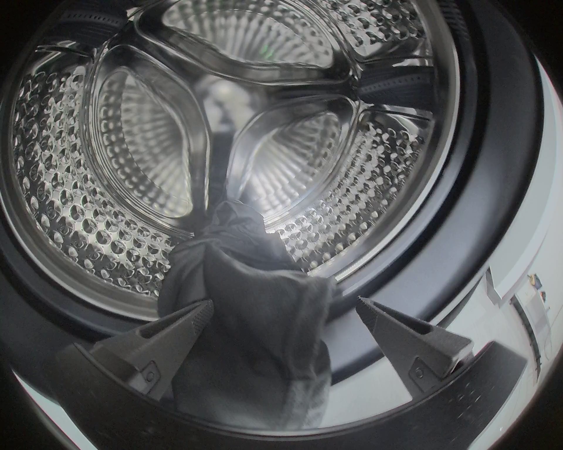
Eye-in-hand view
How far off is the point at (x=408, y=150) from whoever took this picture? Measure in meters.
The camera is 0.185m from the point at (x=408, y=150).
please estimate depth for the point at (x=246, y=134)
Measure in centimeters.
I'd estimate 20.8cm.
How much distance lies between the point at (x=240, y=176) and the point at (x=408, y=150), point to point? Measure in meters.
Just about 0.286m.
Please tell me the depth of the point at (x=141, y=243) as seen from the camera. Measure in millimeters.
About 200mm.
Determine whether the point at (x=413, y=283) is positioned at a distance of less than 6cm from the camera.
No.
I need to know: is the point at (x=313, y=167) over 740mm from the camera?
No.
